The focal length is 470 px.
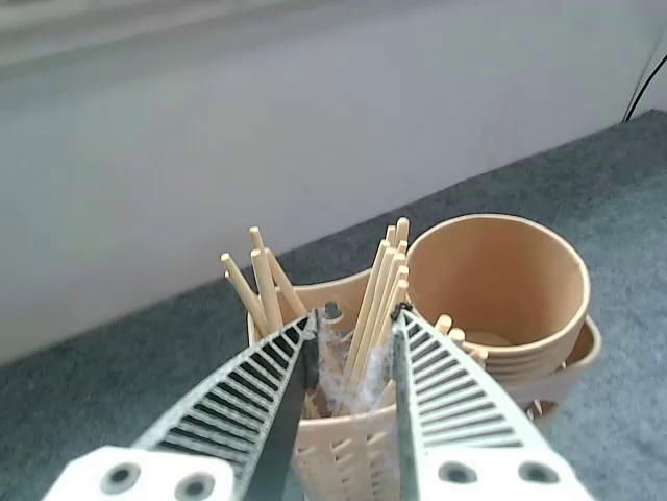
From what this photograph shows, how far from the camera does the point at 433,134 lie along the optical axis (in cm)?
47.7

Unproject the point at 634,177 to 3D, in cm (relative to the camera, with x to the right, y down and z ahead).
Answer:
(33.0, -7.8, 51.7)

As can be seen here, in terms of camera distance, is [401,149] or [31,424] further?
[401,149]

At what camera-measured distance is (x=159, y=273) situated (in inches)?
17.27

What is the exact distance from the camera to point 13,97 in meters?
0.298

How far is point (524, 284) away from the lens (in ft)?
0.754

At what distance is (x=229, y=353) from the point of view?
40.4 centimetres

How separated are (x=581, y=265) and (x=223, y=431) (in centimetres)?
16.2

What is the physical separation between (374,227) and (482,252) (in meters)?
0.274

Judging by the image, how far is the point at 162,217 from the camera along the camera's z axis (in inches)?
15.87

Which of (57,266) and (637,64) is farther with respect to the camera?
(637,64)

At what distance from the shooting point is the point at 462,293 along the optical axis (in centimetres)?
25.0

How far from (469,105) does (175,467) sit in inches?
18.39

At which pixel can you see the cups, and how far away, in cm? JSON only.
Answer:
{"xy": [495, 276], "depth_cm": 23.8}

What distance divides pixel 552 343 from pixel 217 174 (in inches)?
11.98

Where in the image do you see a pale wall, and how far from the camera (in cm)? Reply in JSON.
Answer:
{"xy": [312, 124], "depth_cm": 41.0}

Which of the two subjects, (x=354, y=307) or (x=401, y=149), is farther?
(x=401, y=149)

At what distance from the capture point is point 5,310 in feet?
1.288

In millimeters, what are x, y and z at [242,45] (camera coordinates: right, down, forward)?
(-66, -147, 340)
